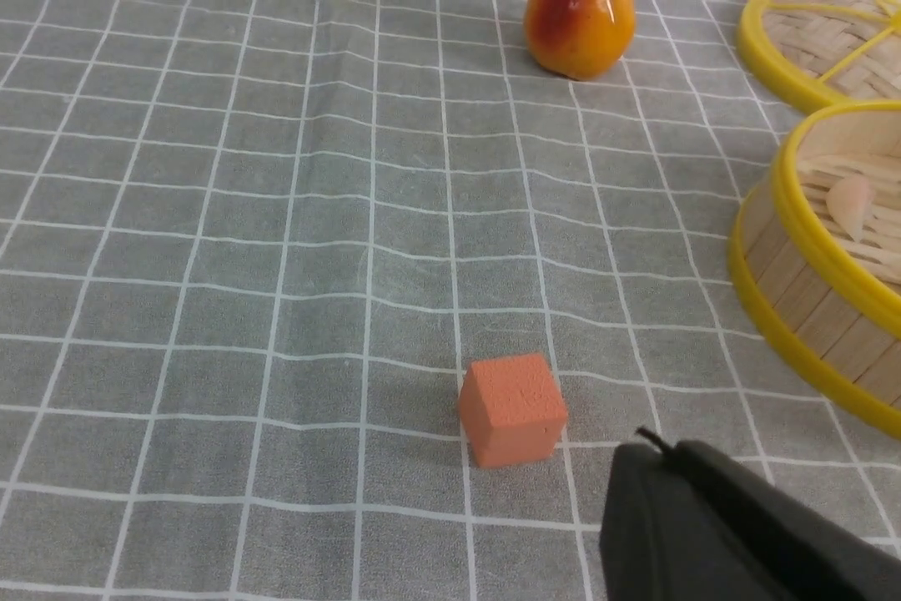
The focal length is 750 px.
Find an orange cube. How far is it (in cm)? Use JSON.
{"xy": [513, 410], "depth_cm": 32.2}
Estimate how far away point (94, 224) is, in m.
0.417
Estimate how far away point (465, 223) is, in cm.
44.7
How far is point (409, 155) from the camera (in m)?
0.483
